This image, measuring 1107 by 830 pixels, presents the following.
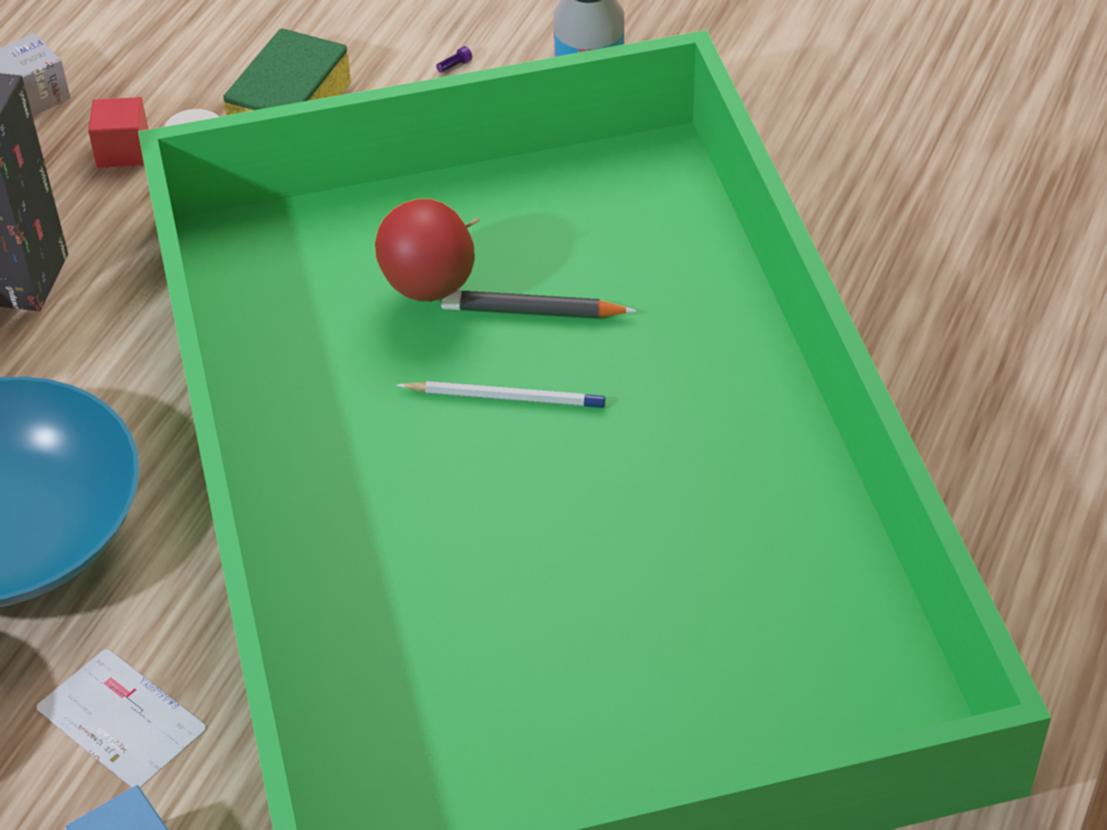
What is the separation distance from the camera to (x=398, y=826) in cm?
114.1

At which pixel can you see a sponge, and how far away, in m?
(290,73), 1.528 m

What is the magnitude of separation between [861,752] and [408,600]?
29.9cm

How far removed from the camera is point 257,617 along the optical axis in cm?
123.8

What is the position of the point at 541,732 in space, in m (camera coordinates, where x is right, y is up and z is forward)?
(-0.006, -0.177, 1.180)

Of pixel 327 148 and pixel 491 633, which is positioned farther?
pixel 327 148

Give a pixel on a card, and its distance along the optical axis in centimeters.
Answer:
(121, 718), 119.5 centimeters

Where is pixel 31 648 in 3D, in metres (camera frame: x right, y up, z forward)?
(-0.303, -0.136, 1.230)

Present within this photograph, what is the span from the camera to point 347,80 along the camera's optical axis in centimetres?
156.5

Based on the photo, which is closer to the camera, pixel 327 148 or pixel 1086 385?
pixel 1086 385

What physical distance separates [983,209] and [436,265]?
0.392 metres

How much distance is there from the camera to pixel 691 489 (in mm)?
1297

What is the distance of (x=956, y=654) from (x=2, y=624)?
0.552m

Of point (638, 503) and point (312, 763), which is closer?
point (312, 763)

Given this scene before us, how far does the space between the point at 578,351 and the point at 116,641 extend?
35.3cm

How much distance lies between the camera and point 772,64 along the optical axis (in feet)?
5.183

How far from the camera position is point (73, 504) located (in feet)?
4.258

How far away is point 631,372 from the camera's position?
136.5 cm

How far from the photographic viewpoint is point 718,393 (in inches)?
53.19
